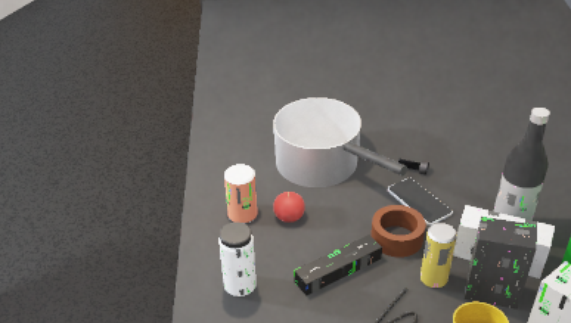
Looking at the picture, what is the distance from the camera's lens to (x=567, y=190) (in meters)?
1.645

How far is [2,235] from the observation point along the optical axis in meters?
2.719

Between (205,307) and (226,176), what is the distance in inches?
11.32

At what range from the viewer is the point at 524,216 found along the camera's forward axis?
1.476 m

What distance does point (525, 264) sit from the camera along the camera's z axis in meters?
1.310

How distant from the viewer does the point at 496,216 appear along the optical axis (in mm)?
1456

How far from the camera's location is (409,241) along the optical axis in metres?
1.468

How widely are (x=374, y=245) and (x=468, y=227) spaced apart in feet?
0.607

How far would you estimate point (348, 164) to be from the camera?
1.664 m

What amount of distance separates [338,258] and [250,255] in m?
0.196

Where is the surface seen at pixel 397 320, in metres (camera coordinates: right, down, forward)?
(0.211, 0.304, 1.366)

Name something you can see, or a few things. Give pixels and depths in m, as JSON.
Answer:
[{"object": "can", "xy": [241, 193], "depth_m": 1.518}, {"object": "box", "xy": [337, 264], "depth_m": 1.431}, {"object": "pot", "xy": [322, 132], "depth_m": 1.804}]

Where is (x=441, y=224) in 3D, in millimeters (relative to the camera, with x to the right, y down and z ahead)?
(291, 121, 1376)

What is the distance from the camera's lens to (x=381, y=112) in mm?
1891
